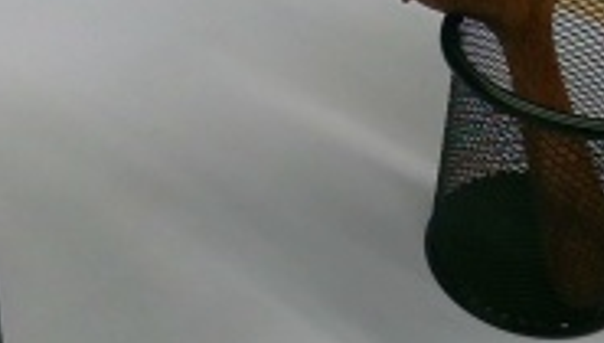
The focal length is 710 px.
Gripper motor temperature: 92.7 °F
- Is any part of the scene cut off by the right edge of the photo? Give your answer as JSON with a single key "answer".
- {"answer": "yes"}
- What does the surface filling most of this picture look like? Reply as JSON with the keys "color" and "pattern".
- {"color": "grey", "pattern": "plain with soft light streaks"}
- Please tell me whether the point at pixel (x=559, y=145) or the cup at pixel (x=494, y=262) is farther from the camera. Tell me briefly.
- I'd go with the cup.
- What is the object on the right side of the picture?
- It is a dark mesh holder, like a pencil cup, with something brown in it.
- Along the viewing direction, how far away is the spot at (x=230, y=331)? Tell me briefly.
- Estimated at 259mm.
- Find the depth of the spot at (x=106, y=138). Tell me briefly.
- 345mm or so.
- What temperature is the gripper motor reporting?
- The gripper motor is reporting 92.7 °F.
